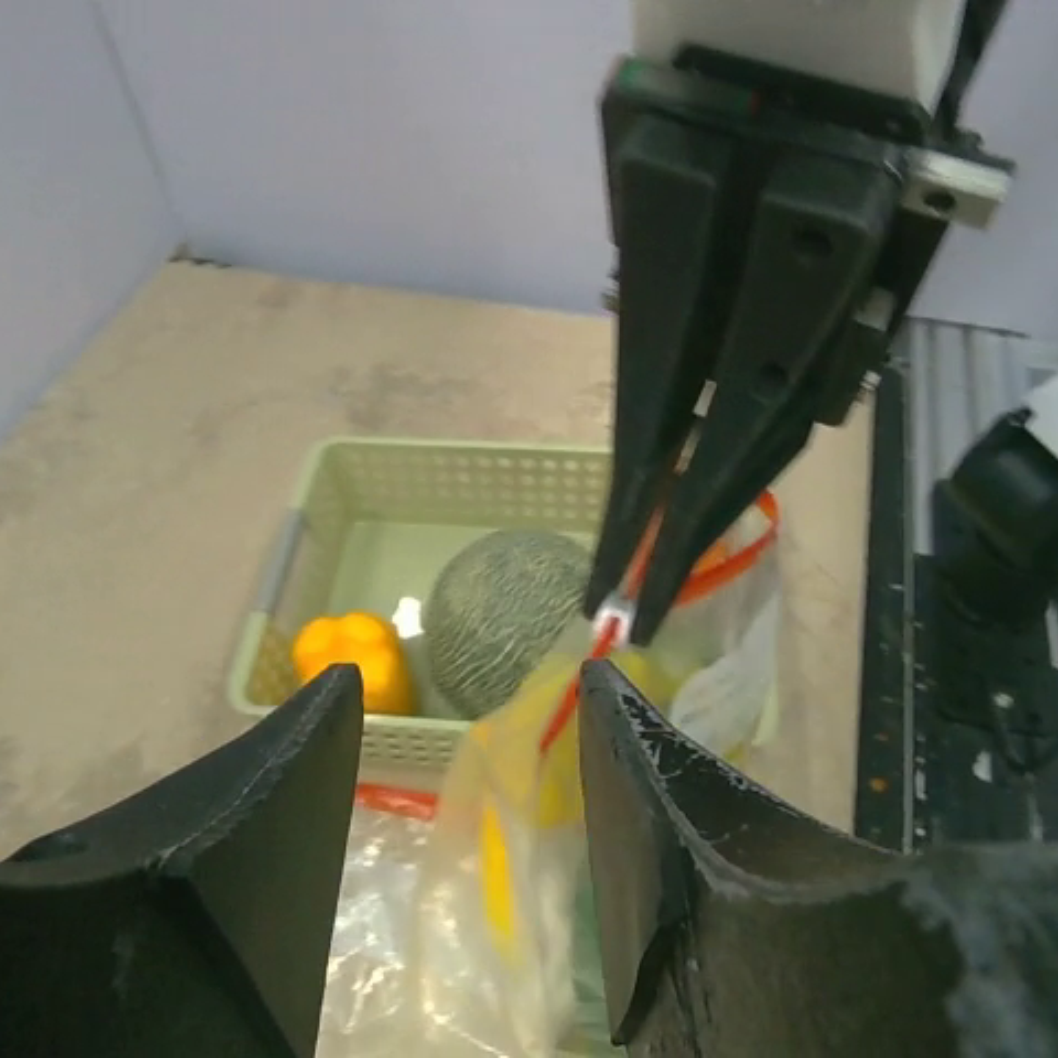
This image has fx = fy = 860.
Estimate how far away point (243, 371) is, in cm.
76.7
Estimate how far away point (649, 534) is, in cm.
22.4
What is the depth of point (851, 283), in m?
0.160
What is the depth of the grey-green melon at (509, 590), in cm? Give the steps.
Real span ≈ 10.6 cm
Endpoints: (437, 686), (553, 534)
Span in pixels = √((553 − 437)² + (686 − 534)²) = 191 px
Depth = focal length × real span / span in pixels = 860 × 10.6 / 191 = 47.7 cm
